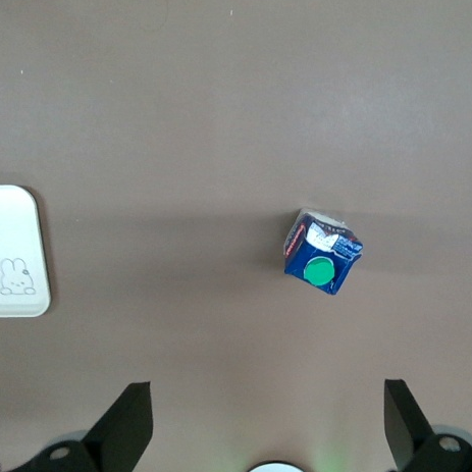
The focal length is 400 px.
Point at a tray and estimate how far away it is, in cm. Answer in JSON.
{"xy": [1, 252], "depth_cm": 63.6}
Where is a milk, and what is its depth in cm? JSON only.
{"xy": [320, 254], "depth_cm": 46.7}
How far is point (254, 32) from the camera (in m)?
0.561
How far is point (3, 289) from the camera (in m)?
0.649
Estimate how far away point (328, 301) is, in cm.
64.5
